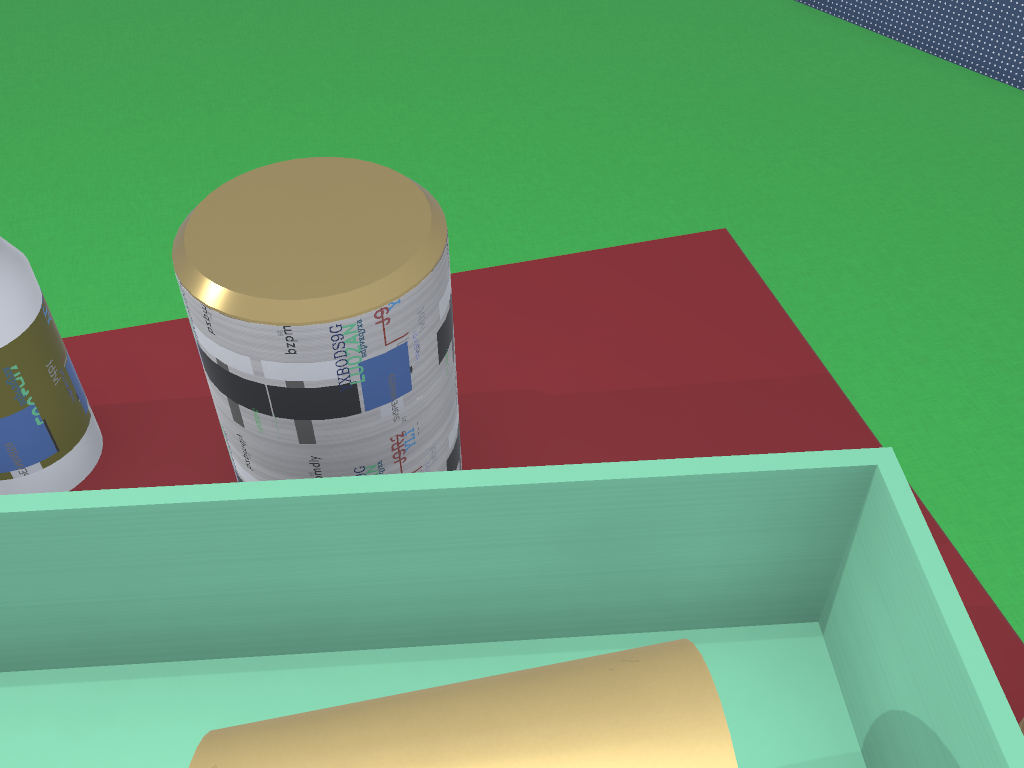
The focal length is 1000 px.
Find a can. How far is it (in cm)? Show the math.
Pixel: (324, 320)
Edge pixels: (191, 325), (452, 309)
Span in the image = √((452 − 191)² + (325 − 309)²) = 261 px
Actual span ≈ 7.0 cm
Depth = focal length × actual span ÷ span in the image = 1000 × 7.0 ÷ 261 = 26.8 cm
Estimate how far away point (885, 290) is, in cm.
188.8
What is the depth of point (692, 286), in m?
0.425
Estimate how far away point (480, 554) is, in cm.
26.9
